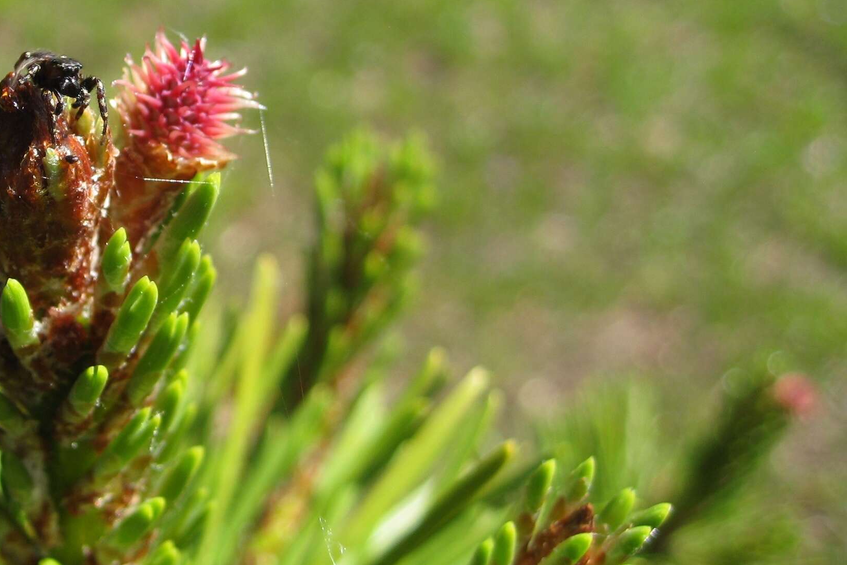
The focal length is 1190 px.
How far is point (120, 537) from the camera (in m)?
0.07
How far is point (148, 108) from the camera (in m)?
0.06
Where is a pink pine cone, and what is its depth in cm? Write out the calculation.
Location: (171, 127)
Edge pixels: (130, 240), (204, 39)
Size in pixels = sqrt((204 - 130)^2 + (240 - 39)^2) = 214 px
Real size: about 1.1 cm
Depth = focal length * real size / size in pixels = 1190 * 1.1 / 214 = 6.1 cm
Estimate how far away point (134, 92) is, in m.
0.06
